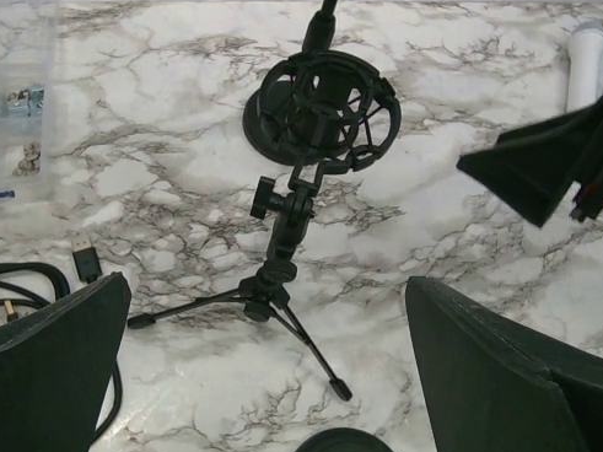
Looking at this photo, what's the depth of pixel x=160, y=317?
16 in

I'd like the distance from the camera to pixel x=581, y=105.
25 in

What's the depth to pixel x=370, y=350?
18 in

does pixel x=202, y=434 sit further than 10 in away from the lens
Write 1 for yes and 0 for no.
1

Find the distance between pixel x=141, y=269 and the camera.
17 in

